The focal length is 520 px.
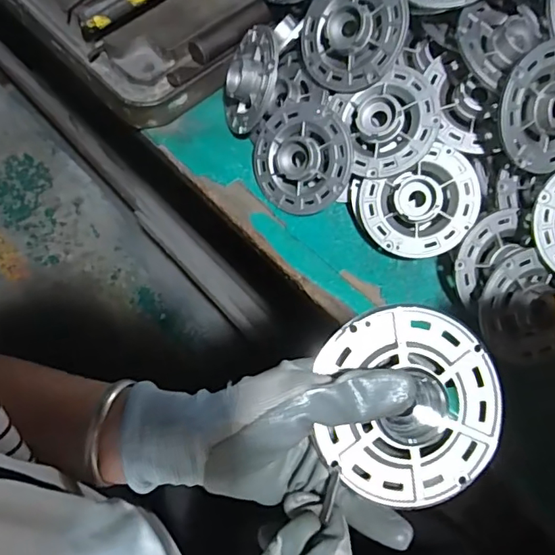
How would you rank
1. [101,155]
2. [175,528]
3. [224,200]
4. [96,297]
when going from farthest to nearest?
[96,297] > [101,155] > [224,200] > [175,528]

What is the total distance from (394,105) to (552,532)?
42.2cm

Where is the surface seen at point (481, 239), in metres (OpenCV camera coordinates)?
(0.193, -0.036, 0.487)

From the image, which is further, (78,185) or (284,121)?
(78,185)

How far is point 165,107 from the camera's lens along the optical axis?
0.576m

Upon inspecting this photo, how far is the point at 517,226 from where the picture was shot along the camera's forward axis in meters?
0.495

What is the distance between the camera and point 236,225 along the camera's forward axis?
559 mm

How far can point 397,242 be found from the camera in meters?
0.508

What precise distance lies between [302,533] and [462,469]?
9.8cm

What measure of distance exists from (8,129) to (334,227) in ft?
3.988

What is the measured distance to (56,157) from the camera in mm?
1394

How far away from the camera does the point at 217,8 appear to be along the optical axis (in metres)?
0.583

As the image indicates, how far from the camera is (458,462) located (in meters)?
0.293

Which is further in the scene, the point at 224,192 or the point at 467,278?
the point at 224,192

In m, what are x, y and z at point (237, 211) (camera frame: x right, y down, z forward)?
(-0.043, -0.072, 0.559)

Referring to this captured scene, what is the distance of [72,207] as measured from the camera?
135.2 centimetres

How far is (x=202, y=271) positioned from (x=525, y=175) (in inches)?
26.97

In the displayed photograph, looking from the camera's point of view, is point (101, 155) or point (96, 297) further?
point (96, 297)

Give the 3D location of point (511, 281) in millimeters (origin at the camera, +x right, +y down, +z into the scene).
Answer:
(214, 3, 471)

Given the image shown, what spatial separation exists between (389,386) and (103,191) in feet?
4.061

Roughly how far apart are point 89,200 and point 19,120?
1.039ft

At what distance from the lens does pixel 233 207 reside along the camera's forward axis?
561 millimetres

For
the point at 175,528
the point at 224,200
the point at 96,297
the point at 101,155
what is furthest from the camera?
the point at 96,297
